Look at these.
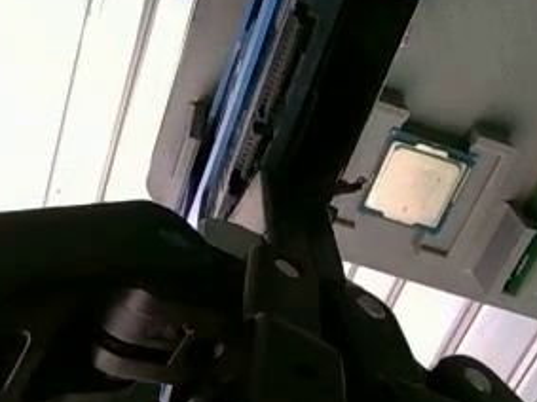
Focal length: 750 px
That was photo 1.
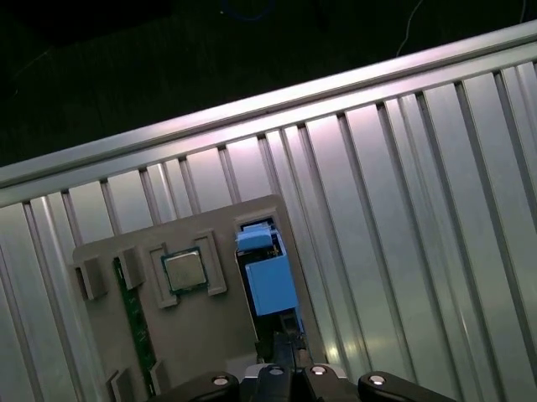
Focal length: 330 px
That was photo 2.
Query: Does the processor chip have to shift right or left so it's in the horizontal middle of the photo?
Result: Right
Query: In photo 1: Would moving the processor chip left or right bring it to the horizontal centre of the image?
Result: Left
